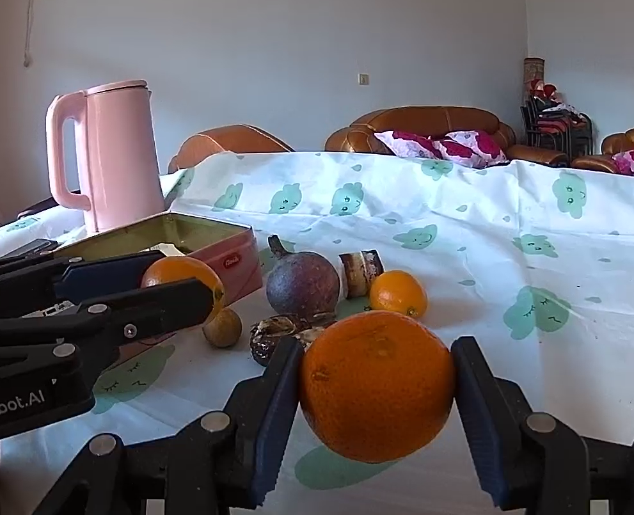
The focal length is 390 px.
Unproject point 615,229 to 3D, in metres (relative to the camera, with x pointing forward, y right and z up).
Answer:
(0.349, 0.333, 0.029)

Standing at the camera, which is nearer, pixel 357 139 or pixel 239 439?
pixel 239 439

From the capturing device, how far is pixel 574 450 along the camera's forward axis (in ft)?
0.192

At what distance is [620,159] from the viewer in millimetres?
2590

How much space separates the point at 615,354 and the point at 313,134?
286.4cm

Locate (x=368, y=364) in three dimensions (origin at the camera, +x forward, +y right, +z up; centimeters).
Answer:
(9.9, 1.3, -2.8)

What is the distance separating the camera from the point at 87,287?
0.157 meters

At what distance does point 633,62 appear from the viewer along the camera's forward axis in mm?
2730

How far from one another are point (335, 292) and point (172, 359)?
114 millimetres

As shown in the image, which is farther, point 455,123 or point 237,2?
point 455,123

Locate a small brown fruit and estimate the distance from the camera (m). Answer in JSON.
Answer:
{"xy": [223, 327], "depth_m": 0.234}

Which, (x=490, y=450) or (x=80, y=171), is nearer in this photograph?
(x=490, y=450)

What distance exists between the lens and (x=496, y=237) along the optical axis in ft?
1.208

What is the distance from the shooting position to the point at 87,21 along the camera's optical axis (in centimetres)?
182.8

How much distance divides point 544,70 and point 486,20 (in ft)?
3.384

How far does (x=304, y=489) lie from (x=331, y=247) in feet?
0.887

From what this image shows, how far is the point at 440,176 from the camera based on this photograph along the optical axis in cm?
46.5

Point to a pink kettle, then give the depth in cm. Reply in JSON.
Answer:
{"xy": [111, 153], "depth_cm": 50.3}

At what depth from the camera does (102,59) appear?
1969 millimetres
